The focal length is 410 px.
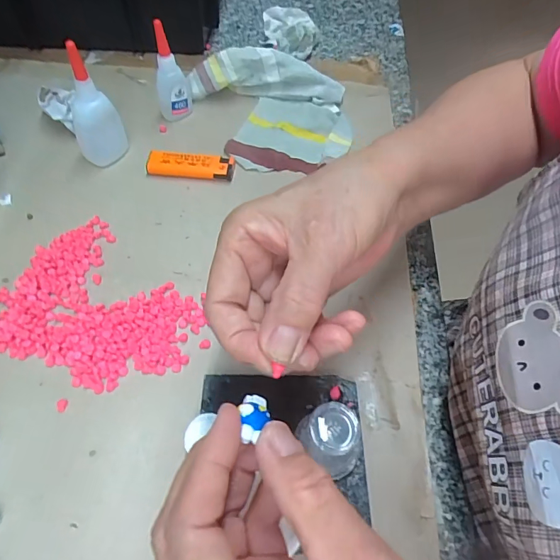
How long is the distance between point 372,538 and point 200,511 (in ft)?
0.178

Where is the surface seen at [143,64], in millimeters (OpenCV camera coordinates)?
(-170, -268, 513)

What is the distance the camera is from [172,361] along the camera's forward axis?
289mm

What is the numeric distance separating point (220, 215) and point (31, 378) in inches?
7.64

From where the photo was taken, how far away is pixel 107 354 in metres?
0.288

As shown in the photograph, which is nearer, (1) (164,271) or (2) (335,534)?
(2) (335,534)

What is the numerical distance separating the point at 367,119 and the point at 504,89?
0.172 m

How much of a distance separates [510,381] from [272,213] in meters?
0.138

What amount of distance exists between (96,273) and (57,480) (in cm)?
15.2

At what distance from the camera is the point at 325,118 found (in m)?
0.429

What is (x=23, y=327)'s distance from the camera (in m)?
0.297

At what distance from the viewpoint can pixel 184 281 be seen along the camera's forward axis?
330mm

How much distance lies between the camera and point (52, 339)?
0.966 ft

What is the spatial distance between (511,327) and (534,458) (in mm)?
60

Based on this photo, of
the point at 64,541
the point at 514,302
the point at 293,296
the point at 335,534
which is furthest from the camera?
the point at 64,541

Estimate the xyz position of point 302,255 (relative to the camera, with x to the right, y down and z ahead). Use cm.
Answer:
(1.0, -1.0, 17.7)

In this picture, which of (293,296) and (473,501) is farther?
(473,501)

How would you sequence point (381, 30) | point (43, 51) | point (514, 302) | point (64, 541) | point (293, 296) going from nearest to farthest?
point (293, 296), point (514, 302), point (64, 541), point (43, 51), point (381, 30)

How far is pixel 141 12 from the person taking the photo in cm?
48.9

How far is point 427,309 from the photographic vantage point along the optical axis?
328 mm

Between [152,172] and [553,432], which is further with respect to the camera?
[152,172]

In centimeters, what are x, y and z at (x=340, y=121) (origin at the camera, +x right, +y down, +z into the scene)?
(6.3, -16.4, 42.8)

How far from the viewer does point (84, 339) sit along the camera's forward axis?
29.4 cm
